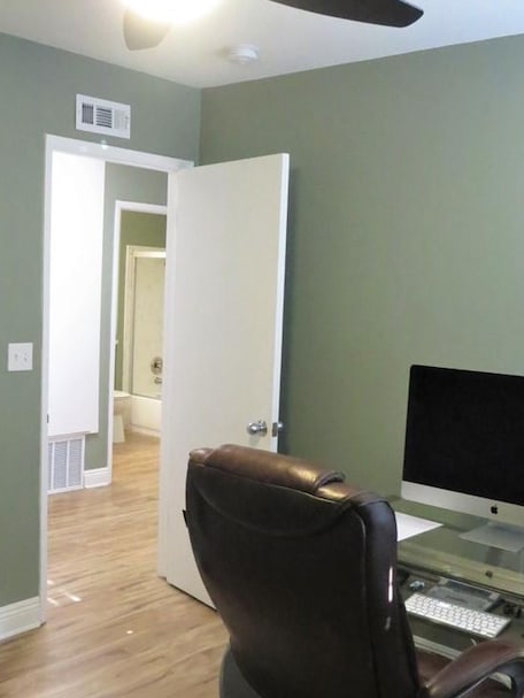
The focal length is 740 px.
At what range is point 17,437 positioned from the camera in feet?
10.2

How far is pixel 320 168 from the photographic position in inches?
130

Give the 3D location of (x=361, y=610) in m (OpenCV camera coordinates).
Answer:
(0.19, 0.50, 1.42)

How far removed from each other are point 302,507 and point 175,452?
2.25m

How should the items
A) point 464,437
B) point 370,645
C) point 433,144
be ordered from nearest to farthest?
1. point 370,645
2. point 464,437
3. point 433,144

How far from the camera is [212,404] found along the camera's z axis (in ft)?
11.2

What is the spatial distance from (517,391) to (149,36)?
156 cm

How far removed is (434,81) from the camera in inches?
115

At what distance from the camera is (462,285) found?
9.36 ft

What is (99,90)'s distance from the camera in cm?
330

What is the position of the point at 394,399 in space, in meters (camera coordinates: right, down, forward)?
(0.54, 0.21, 3.07)

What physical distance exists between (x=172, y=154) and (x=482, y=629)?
2.61 meters

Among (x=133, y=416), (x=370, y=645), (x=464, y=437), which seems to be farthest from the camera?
(x=133, y=416)

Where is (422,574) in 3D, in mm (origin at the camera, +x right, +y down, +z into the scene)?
(482, 679, 2241)

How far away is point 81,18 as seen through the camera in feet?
8.88

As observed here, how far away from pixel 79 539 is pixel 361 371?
210 cm

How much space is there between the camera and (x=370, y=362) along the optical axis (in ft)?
10.3

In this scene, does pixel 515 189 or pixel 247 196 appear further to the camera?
pixel 247 196

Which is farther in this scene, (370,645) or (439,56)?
(439,56)

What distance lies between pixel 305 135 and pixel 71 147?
104 centimetres

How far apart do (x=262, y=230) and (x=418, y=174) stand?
0.68m

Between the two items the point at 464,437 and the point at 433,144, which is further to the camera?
the point at 433,144

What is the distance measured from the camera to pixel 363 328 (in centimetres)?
316
